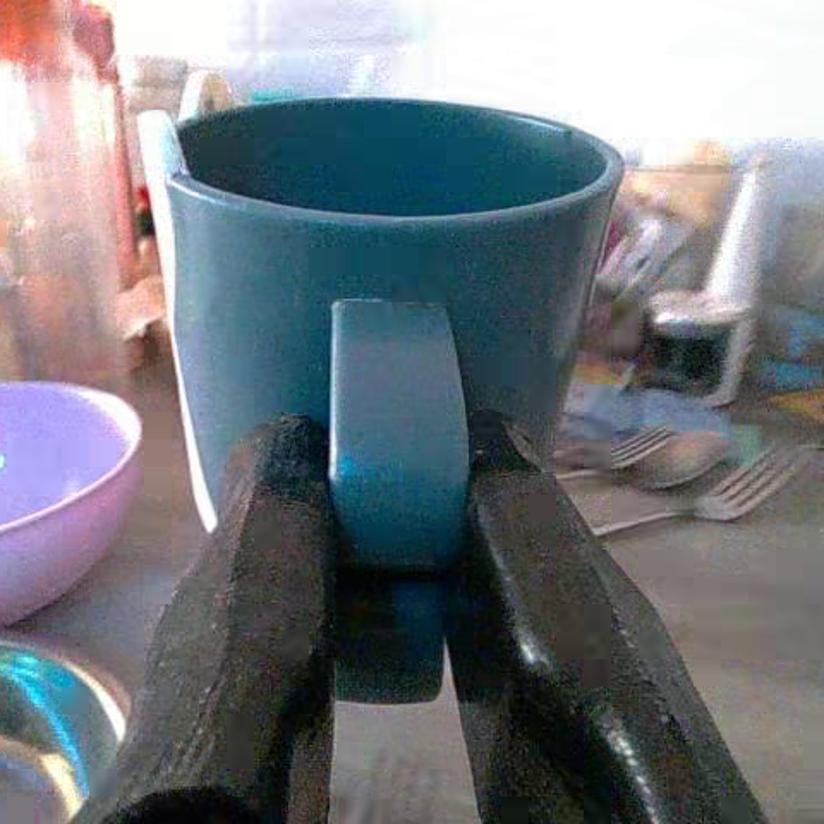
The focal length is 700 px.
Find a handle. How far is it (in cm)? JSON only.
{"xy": [399, 459], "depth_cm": 7.1}
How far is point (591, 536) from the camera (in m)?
0.07
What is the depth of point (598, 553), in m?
0.06
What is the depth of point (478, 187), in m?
0.16
